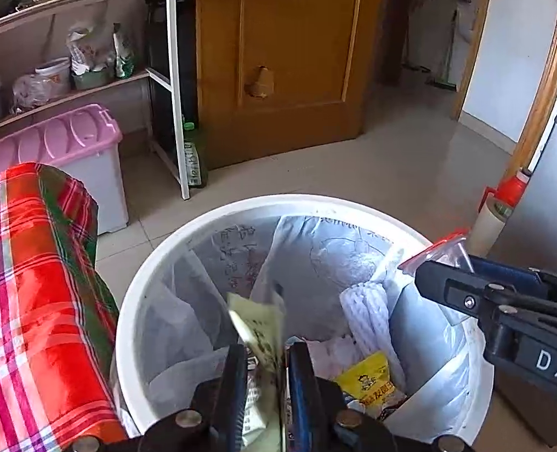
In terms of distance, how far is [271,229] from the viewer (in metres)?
0.286

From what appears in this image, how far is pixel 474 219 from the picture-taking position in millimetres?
1209

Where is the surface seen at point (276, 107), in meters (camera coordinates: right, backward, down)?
(-0.007, -1.228, -0.451)

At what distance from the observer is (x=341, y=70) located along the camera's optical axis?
4.178 ft

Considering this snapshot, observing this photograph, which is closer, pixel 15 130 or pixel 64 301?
pixel 64 301

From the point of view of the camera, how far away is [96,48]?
85.2 cm

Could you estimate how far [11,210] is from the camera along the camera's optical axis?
25.2 centimetres

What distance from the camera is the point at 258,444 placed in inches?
3.83

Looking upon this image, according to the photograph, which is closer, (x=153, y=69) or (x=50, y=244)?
(x=50, y=244)

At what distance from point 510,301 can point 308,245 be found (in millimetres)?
209

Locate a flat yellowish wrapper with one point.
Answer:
(262, 344)

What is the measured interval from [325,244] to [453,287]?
0.170m

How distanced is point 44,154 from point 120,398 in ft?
2.685

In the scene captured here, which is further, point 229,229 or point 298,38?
point 298,38

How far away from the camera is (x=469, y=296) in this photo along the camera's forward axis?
0.397ft

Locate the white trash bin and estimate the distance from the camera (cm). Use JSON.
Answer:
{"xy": [139, 306], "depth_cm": 18.9}

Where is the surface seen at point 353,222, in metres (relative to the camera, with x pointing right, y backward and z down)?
(0.063, -0.281, -0.003)

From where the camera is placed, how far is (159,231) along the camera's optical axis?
978 millimetres

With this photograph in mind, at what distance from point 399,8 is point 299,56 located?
5.826 feet
